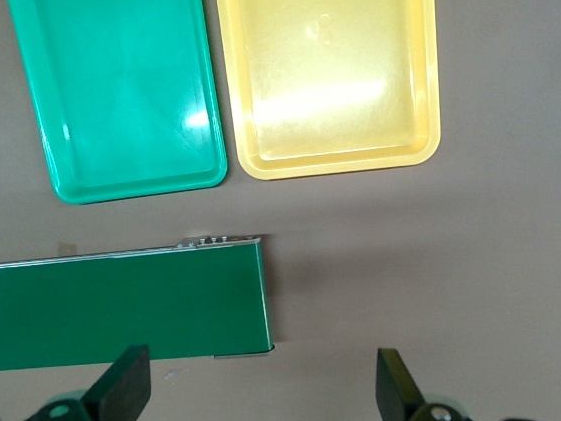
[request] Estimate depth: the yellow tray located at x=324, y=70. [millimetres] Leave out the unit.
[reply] 515
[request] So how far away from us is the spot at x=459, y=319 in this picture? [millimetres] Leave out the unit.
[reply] 555
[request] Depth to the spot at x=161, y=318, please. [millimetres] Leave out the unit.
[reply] 519
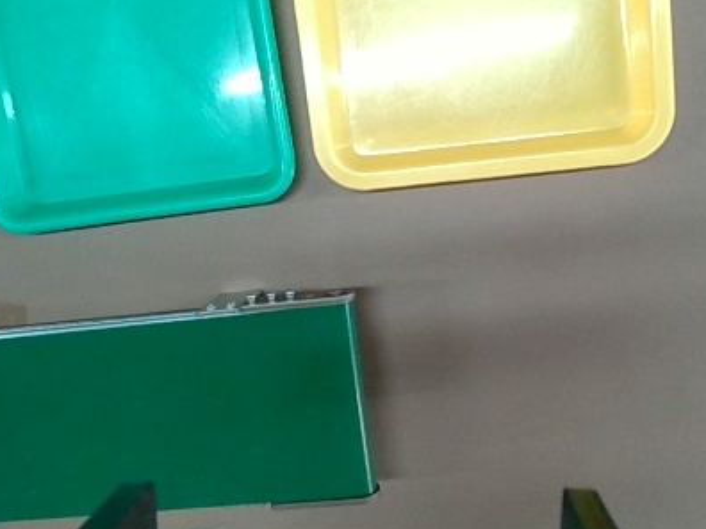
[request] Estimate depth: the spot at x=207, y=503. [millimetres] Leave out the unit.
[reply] 538
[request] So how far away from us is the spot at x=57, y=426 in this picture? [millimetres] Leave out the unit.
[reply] 544
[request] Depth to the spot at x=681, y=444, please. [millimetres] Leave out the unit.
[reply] 550
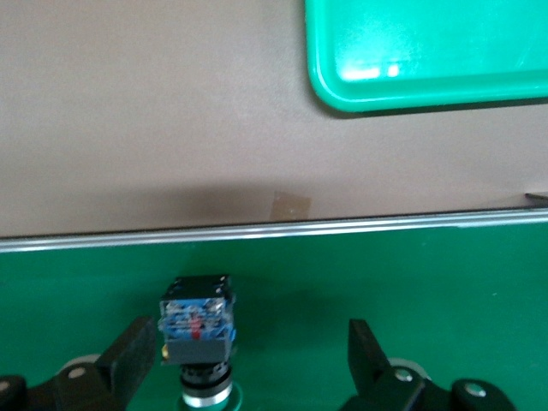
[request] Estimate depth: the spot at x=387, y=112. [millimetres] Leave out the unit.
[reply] 248
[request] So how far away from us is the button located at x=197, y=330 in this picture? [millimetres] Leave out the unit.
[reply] 166
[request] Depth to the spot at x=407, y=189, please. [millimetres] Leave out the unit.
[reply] 259
